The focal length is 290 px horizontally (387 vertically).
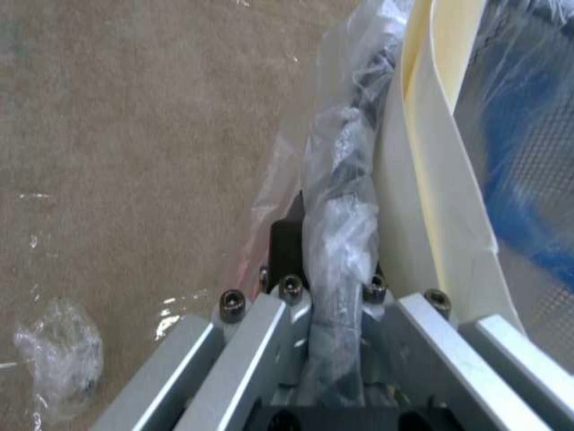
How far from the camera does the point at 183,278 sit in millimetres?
470

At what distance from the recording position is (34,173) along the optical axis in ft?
1.42

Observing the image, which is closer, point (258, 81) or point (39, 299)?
point (39, 299)

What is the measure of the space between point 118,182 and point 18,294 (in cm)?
17.0

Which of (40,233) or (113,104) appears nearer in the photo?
(40,233)

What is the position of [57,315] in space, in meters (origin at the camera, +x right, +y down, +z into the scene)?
(-0.282, 0.093, 0.357)

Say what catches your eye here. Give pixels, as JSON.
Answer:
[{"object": "crumpled clear wrapper", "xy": [57, 353]}]

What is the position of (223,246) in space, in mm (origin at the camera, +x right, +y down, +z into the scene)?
(-111, 42, 515)

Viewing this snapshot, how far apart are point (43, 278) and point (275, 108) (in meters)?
0.49

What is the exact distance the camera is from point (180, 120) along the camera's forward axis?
0.57 meters

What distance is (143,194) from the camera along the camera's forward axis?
488mm

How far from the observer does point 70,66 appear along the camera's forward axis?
51.7 cm

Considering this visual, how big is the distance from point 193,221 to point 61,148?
8.62 inches

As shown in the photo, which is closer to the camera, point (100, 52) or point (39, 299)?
point (39, 299)

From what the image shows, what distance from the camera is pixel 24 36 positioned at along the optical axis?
50.3 centimetres

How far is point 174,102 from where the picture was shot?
576 mm

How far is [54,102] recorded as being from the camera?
48.3 cm

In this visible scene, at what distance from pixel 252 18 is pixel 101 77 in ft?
1.34
